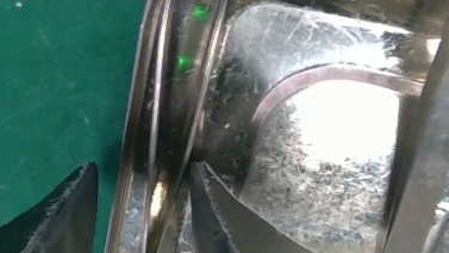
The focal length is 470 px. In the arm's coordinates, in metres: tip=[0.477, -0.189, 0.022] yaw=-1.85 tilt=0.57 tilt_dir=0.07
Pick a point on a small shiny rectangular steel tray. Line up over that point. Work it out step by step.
Small shiny rectangular steel tray: at (291, 31)
Spot straight below the gripper: (146, 167)
Offset right in the image ≈ 0.042 m
Offset up in the image ≈ 0.045 m
Image right, in the arm's axes = (cos(yaw), sin(yaw)) = (cos(-1.85), sin(-1.85)) = (-0.276, -0.961)
Image up, in the arm's axes = (-sin(yaw), cos(yaw)) = (0.961, -0.276)
Move = offset right · image right + offset up · image up = 0.042 · (-0.276, -0.961) + 0.045 · (0.961, -0.276) = (0.032, -0.053) m
Target = tip + move = (0.477, -0.189) + (0.032, -0.053) = (0.509, -0.242) m
Distance to move = √(0.032² + (-0.053)²) = 0.062 m
Lined up before the move (within 0.02 m)? 0.062 ≥ 0.02, so no
